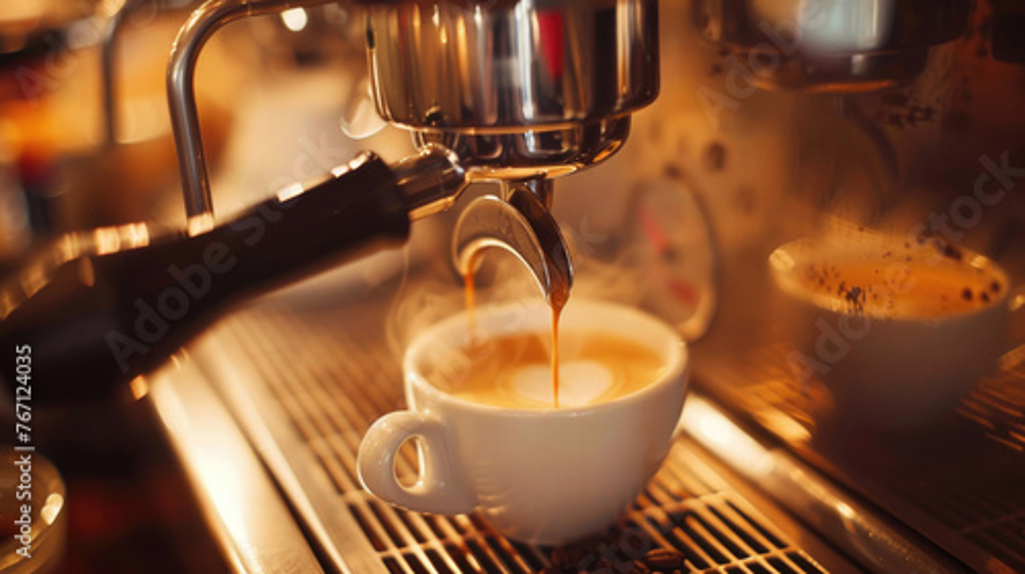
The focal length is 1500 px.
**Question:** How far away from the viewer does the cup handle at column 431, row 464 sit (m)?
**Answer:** 0.445

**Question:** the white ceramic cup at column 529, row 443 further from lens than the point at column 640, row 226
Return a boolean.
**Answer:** False

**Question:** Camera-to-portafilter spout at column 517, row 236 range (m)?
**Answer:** 0.409

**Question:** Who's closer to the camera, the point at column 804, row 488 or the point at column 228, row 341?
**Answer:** point at column 804, row 488

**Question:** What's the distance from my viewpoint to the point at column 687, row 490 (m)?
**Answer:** 0.481

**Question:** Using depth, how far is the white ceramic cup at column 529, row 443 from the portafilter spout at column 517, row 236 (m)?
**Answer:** 0.062

